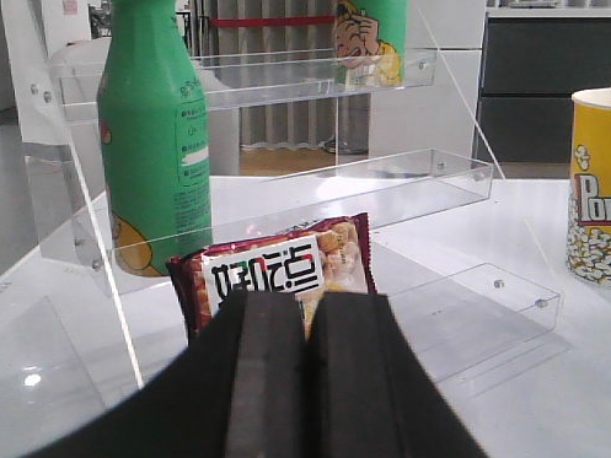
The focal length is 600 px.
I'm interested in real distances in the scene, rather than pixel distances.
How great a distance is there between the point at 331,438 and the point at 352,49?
48.6cm

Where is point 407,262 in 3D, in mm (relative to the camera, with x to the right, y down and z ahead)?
(109, 35, 645)

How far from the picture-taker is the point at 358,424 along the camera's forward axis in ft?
0.252

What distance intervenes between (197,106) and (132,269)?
0.111 m

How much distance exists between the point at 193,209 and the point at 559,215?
1.818ft

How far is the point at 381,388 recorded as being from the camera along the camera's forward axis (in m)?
0.085

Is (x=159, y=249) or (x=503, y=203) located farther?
(x=503, y=203)

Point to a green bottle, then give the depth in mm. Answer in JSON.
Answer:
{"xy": [151, 114], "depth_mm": 350}

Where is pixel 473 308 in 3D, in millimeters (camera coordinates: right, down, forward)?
(153, 72, 551)

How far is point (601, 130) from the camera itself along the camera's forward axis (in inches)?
20.95

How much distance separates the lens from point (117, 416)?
76 millimetres

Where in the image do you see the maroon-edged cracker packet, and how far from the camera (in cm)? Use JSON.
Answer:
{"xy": [274, 278], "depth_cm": 37.2}

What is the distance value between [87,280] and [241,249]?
0.997 feet

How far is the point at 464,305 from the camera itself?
0.556 metres

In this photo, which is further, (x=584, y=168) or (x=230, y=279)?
(x=584, y=168)

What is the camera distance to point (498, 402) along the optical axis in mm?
428

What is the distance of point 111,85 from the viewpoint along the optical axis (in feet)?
1.151

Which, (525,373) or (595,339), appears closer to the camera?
(525,373)

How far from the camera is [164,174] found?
0.365 meters

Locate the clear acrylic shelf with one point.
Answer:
(285,193)
